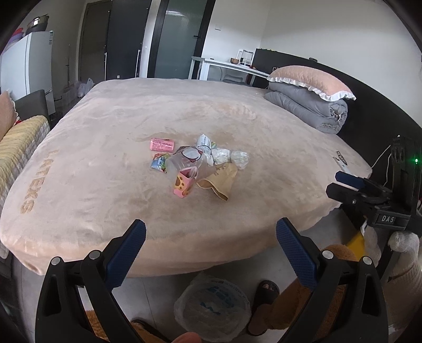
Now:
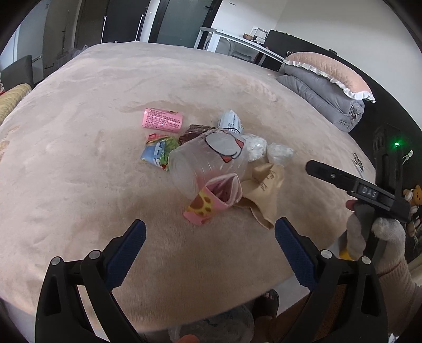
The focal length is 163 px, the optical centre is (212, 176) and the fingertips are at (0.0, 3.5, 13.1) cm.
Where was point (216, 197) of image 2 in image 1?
[184, 176]
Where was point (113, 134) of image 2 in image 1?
[133, 154]
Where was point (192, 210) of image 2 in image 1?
[176, 187]
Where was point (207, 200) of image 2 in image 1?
[181, 178]
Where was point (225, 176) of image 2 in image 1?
[190, 168]
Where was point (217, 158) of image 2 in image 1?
[187, 160]
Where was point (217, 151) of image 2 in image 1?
[187, 157]
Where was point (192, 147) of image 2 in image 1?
[175, 156]
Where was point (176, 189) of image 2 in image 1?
[170, 180]
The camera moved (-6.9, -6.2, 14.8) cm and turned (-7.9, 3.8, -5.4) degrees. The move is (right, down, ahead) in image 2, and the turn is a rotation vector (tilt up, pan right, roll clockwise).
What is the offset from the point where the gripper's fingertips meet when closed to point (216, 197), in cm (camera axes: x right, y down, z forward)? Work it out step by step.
In image 1: (184, 176)
Lens distortion: small
Without the rotation = (184, 176) rotated by (7.9, -3.8, 5.4) degrees = (174, 150)
Shift in y = 150 − 197 = -47 px
Pixels from centre = 150 − 176 = -26 px
Depth = (focal length × move down − pixels from centre × move ahead) / shift = (163 × (-6.2) − (-26) × 14.8) / (-47) = (-1010.6 − (-384.8)) / (-47) = -625.8 / (-47) = 13.3 cm
Right of the camera = (x − centre x) × depth / focal length = (216 − 212) × 13.3 / 163 = 0.3 cm
Down from the camera = (y − centre y) × depth / focal length = (197 − 176) × 13.3 / 163 = 1.7 cm
Offset = (right, down, depth) − fingertips = (0.3, 1.7, 13.3) − (0.0, 3.5, 13.1) = (0.3, -1.8, 0.2) cm
Between the fingers? maybe
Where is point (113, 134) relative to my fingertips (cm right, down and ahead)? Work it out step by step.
In image 1: (133, 154)
Lens distortion: too large to triangulate
Depth ≈ 21.5 cm
Right of the camera ≈ -15.4 cm
Down from the camera ≈ -6.6 cm
Offset = (right, down, depth) − fingertips = (-15.4, -6.6, 21.5) − (0.0, 3.5, 13.1) = (-15.4, -10.1, 8.4) cm
Between the fingers? no
